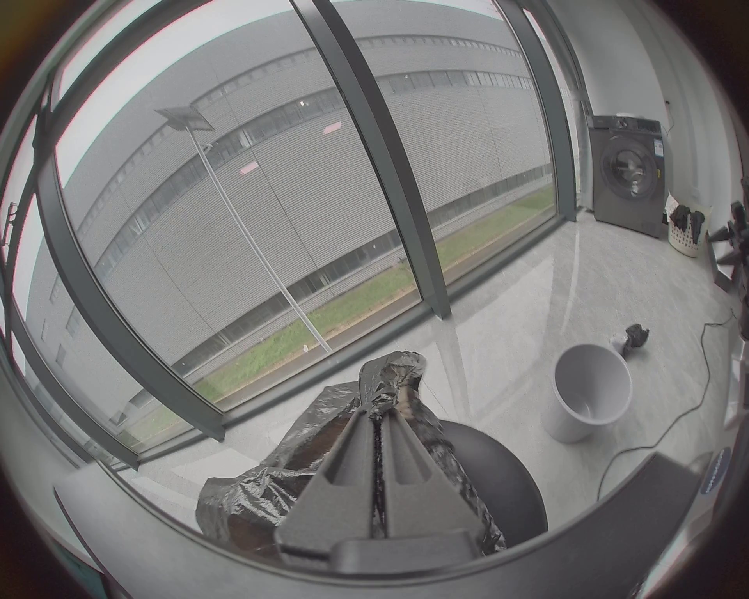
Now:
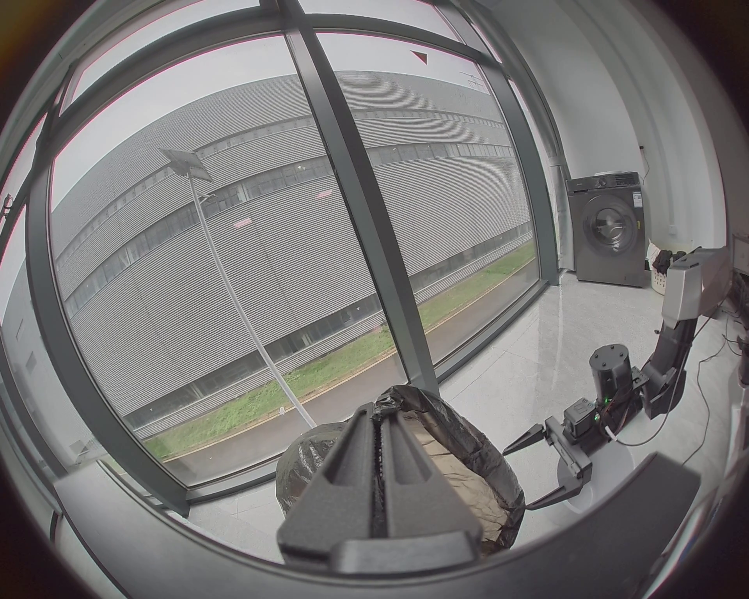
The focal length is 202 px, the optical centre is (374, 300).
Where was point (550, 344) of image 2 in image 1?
[560, 274]
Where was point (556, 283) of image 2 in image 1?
[573, 220]
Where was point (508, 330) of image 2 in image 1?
[521, 258]
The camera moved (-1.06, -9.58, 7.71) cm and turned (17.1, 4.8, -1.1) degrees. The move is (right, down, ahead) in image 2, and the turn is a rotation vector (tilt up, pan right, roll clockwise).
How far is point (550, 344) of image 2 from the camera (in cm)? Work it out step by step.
In image 1: (560, 274)
Lens distortion: too large to triangulate
Estimated depth ≈ 88.4 cm
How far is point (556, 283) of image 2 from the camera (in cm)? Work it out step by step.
In image 1: (573, 220)
Lens distortion: too large to triangulate
Estimated depth ≈ 129.9 cm
